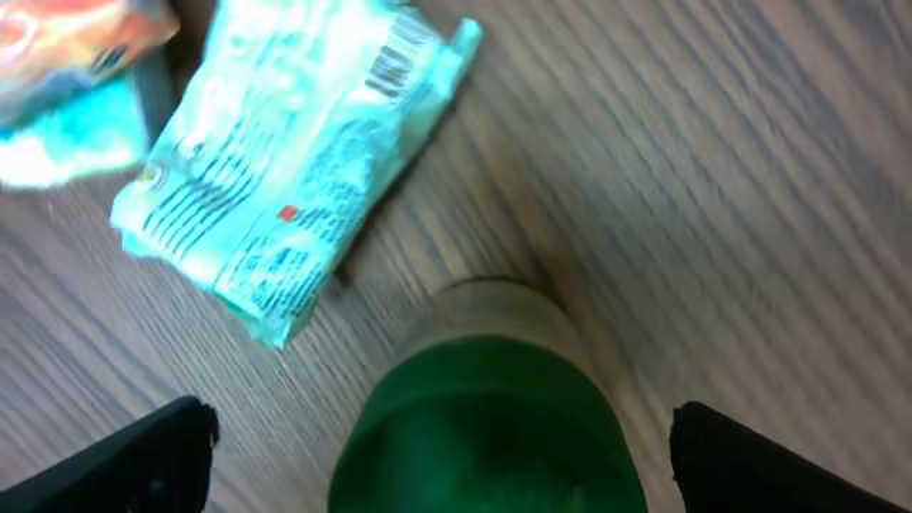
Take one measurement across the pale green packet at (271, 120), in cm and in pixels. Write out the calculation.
Actual size ≈ 7.3 cm
Opposite edges: (197, 73), (382, 190)
Size in pixels = √((382 - 197)² + (190 - 73)²) = 219 px
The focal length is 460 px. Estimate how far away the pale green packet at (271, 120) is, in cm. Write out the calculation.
Distance = focal length × actual size / size in pixels = 460 × 7.3 / 219 = 15.3 cm
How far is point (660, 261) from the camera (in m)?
0.160
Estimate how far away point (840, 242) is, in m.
0.153
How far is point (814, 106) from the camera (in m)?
0.147
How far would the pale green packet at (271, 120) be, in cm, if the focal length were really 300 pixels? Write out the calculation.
Distance = focal length × actual size / size in pixels = 300 × 7.3 / 219 = 10.0 cm
